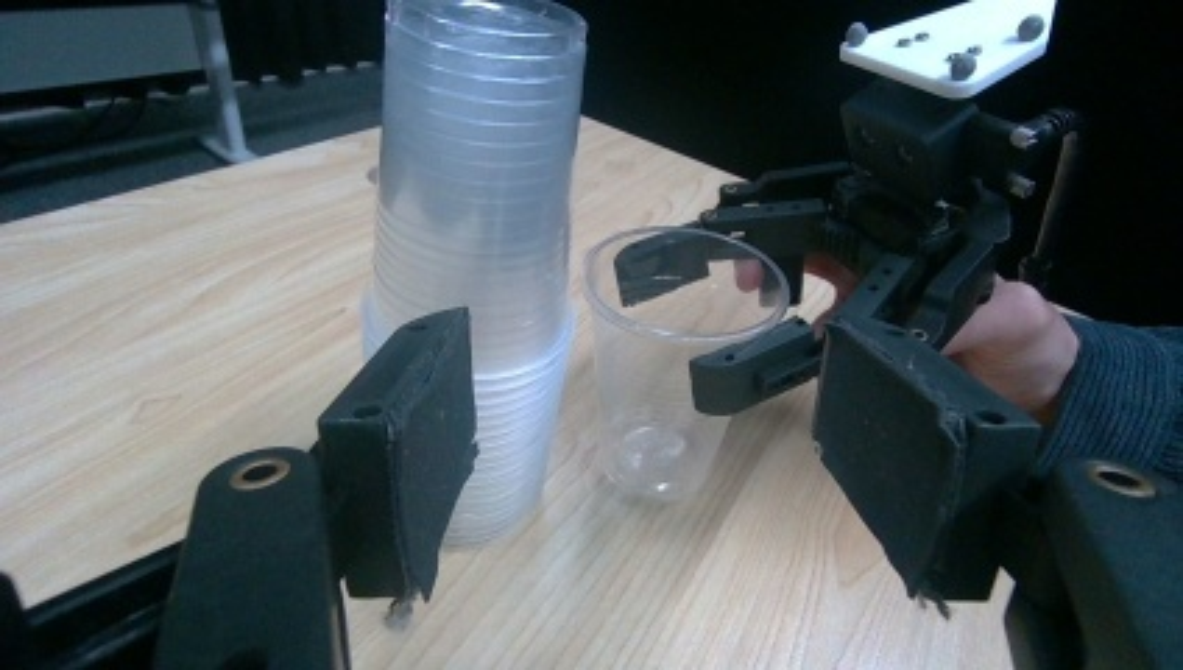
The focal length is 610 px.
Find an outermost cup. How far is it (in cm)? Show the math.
Location: (696, 314)
Edge pixels: (686, 230), (686, 495)
Size in the image = 495 − 230 = 265 px
True size ≈ 10.8 cm
Depth = focal length × true size ÷ size in the image = 610 × 10.8 ÷ 265 = 24.9 cm
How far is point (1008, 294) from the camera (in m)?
0.23
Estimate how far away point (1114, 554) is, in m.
0.05
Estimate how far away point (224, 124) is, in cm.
157.2
